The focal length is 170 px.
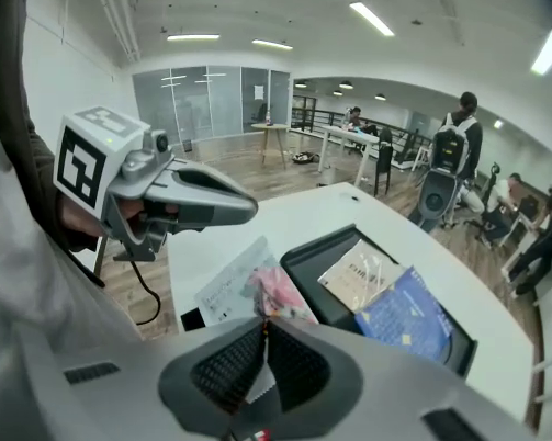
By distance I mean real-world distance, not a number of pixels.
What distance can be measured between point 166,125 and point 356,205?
521.3 cm

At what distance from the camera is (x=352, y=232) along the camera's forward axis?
0.240 meters

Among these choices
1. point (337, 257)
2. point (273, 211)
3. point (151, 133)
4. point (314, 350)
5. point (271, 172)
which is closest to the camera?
point (314, 350)

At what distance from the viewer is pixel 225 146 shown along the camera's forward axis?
3.940m

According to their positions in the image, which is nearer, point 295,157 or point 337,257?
point 337,257

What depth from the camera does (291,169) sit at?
274.6cm

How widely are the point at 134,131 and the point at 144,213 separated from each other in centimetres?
8.1

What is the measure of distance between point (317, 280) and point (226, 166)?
2974mm

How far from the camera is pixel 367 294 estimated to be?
15.4 cm

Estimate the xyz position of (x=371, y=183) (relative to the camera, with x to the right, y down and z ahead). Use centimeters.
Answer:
(158.5, -62.9, 254.6)

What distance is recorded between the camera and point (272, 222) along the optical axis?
36.9cm

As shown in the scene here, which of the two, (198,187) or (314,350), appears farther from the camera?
(198,187)

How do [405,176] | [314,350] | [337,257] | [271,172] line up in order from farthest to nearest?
[405,176]
[271,172]
[337,257]
[314,350]

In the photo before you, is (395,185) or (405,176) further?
(405,176)

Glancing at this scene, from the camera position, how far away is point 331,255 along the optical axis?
0.203 metres

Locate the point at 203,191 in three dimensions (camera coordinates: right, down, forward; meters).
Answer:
(-0.066, -0.027, 0.144)

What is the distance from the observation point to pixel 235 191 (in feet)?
0.557

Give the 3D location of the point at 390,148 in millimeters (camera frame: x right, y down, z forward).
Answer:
(1549, -999, 1945)

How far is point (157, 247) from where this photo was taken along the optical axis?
0.509 feet

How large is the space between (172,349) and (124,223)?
4.42 inches

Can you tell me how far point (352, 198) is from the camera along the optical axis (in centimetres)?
49.3

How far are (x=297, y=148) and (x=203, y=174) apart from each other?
408.7 cm

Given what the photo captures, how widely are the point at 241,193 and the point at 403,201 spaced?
289.9cm
